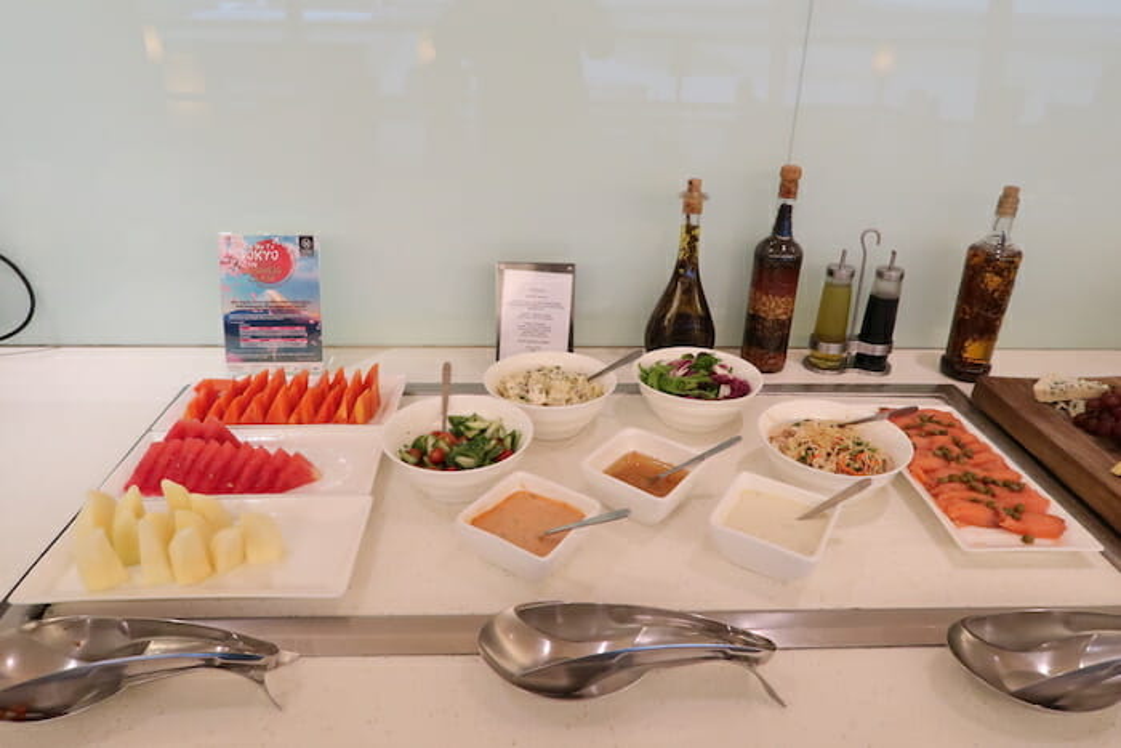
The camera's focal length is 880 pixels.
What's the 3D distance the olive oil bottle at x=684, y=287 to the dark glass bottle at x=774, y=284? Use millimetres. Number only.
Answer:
125
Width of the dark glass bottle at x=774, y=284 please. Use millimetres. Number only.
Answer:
64
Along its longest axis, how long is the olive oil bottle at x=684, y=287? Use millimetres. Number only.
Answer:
240
